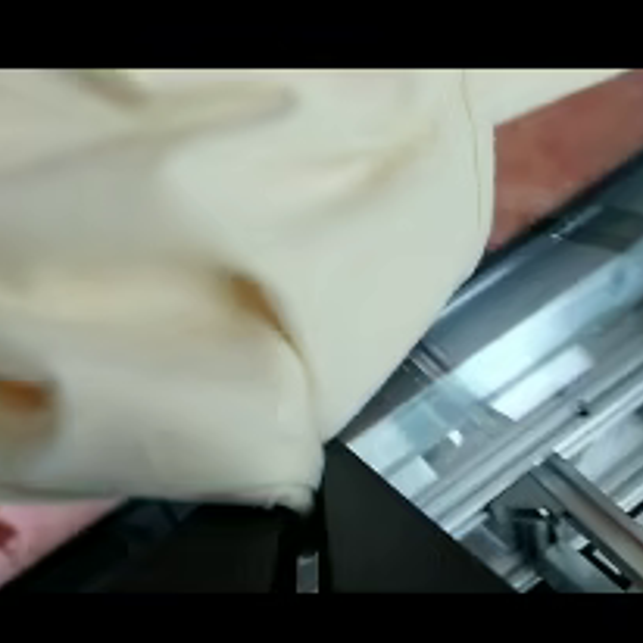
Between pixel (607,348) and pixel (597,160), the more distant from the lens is pixel (607,348).
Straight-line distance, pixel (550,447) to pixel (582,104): 194 millimeters.
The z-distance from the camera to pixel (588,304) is 370 millimeters.
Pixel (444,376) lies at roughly 345 millimeters from the camera.
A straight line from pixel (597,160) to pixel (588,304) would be 73 millimeters long.
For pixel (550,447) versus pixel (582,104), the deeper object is pixel (550,447).
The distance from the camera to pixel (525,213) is 329 millimeters.
